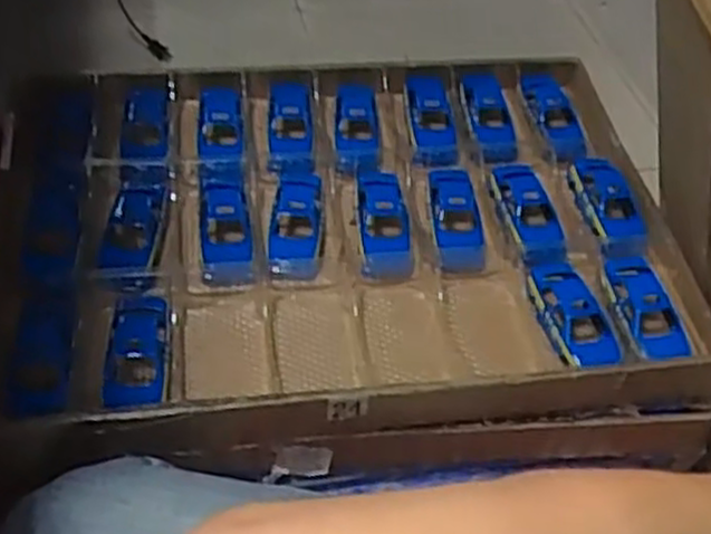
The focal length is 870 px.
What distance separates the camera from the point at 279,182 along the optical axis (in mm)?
926

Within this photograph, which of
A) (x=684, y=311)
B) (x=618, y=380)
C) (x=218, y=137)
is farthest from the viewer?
(x=218, y=137)

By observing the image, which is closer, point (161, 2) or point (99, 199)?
point (99, 199)

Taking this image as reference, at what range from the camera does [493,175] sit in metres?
0.948

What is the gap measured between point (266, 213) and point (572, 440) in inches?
14.86

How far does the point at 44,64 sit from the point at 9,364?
1.092 m

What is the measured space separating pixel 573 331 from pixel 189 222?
1.267 feet

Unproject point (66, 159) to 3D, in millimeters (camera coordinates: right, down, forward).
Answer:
(-294, -110, 900)

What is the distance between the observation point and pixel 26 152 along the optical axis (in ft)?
3.008

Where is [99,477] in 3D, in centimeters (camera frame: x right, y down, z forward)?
(-15.6, 12.8, 53.9)

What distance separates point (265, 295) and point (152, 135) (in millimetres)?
248

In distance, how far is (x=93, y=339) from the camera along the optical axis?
0.771 meters

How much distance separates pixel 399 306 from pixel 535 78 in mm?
392

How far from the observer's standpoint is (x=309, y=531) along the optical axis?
0.592ft

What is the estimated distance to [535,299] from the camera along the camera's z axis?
0.837m

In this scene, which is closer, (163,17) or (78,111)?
(78,111)

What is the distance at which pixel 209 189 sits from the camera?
882 mm

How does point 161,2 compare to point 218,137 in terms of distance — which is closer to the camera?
point 218,137

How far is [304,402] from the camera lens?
2.329 feet

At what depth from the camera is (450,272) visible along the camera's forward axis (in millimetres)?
863

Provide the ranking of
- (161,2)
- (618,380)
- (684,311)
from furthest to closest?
(161,2), (684,311), (618,380)

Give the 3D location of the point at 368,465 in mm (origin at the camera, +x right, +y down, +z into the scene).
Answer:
(12, 174, 768)

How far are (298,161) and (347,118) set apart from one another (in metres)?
0.090
